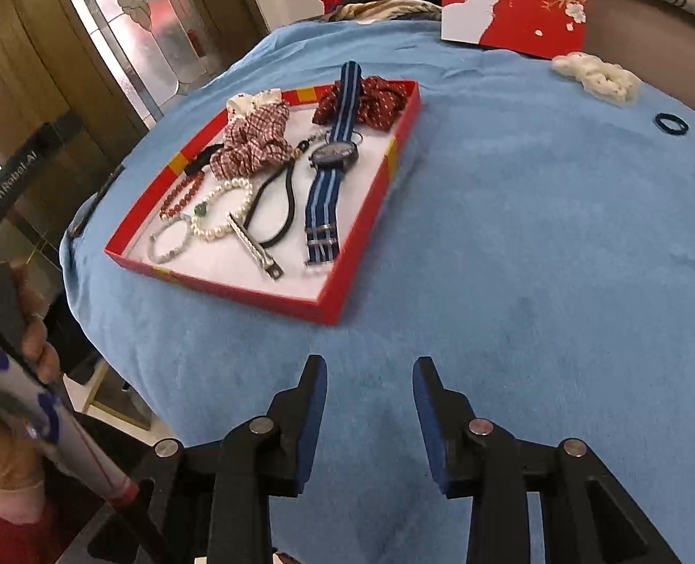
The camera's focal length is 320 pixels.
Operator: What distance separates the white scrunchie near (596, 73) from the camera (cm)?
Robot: Its depth is about 24.1 centimeters.
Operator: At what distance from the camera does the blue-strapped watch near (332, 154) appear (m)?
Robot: About 0.251 meters from the camera.
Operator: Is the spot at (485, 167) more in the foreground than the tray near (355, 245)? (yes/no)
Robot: No.
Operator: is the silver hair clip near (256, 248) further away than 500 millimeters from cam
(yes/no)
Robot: No.
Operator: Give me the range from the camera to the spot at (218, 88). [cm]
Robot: Maybe 53.0 centimeters.
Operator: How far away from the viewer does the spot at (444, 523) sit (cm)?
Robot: Its depth is about 11.5 centimeters.
